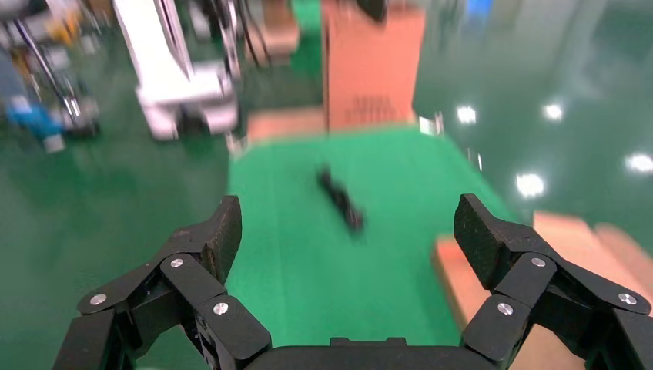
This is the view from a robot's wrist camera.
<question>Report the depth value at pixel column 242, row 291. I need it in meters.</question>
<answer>Looks like 0.573 m.</answer>
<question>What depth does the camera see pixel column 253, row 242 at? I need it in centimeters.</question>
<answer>Maybe 65.6 cm.</answer>
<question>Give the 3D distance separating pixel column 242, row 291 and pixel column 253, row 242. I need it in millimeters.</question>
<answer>About 109 mm.</answer>
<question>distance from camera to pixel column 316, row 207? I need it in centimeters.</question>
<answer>72.5 cm, roughly.</answer>
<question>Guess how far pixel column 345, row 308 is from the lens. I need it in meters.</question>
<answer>I'd say 0.543 m.</answer>
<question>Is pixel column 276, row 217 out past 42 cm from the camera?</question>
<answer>Yes.</answer>
